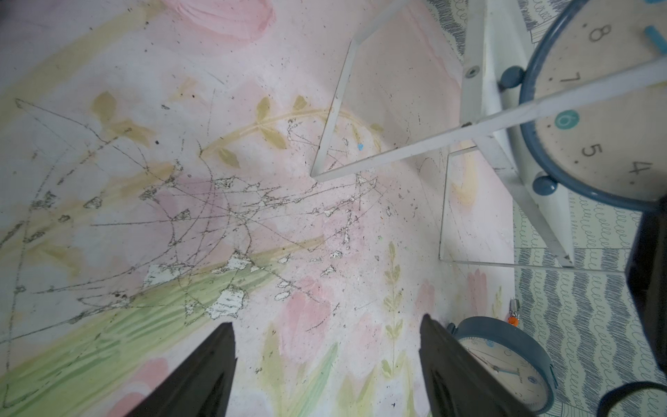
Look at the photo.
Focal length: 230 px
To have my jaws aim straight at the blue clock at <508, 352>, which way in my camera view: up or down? Down.
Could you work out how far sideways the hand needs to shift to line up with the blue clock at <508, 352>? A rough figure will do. 24cm right.
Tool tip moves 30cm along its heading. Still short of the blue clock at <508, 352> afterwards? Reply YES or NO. NO.
